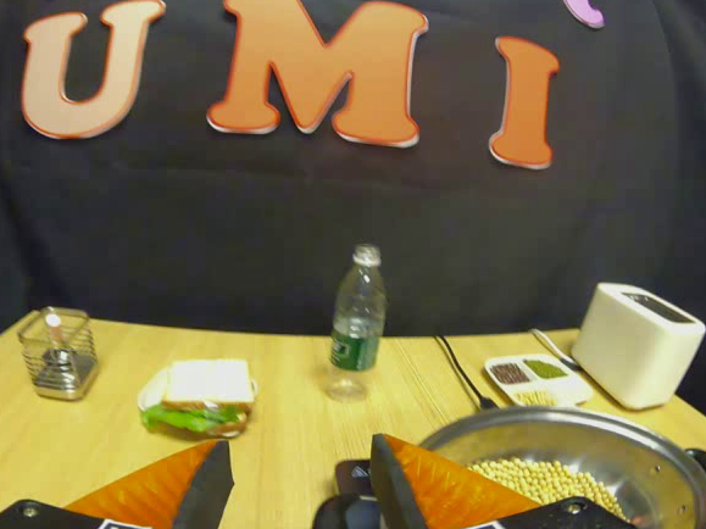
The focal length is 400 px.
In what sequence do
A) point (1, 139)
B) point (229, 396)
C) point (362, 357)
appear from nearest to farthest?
point (229, 396) < point (362, 357) < point (1, 139)

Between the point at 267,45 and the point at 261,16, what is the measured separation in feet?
0.223

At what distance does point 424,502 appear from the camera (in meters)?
0.094

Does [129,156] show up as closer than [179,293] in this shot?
Yes

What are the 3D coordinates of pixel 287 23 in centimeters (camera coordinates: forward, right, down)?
(53.1, -9.7, -46.0)

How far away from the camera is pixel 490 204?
27.47 inches

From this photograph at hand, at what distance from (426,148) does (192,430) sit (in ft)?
1.984

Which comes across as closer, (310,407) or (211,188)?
(310,407)

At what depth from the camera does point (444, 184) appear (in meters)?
0.672

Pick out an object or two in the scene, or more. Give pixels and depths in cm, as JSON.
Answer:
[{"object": "pale wooden bench", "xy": [279, 394], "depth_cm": 47.8}, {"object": "pot", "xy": [584, 484], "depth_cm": 26.7}]

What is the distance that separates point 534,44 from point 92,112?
2.864 ft

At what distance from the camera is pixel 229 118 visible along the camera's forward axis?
1.879 ft

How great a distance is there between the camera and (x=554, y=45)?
0.620 meters

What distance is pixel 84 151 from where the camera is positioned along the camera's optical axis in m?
0.550

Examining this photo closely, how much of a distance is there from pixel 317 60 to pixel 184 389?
590mm

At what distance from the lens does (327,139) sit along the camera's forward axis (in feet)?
2.010

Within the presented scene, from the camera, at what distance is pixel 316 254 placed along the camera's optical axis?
0.675 meters

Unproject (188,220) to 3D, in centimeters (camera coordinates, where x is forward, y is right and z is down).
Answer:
(61.8, -28.0, -8.6)
